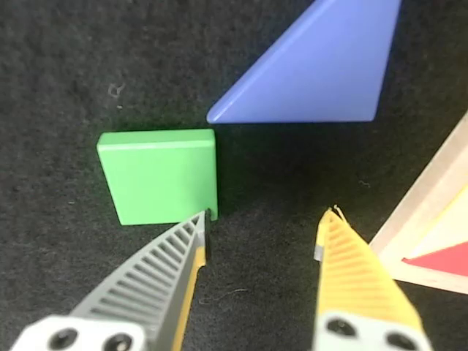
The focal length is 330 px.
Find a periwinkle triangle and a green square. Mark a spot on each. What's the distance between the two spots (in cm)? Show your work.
Periwinkle triangle: pixel (314, 73), depth ≈ 8.8 cm
Green square: pixel (157, 176), depth ≈ 10.8 cm
Difference across the image ≈ 5.3 cm
Depth difference = 10.8 - 8.8 = 2.0 cm
Straight-line distance = sqrt(difference across the image^2 + depth difference^2) = sqrt(5.3^2 + 2.0^2) = 5.7 cm
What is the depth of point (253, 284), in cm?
15.0
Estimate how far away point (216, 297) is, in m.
0.16
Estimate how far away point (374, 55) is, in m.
0.08
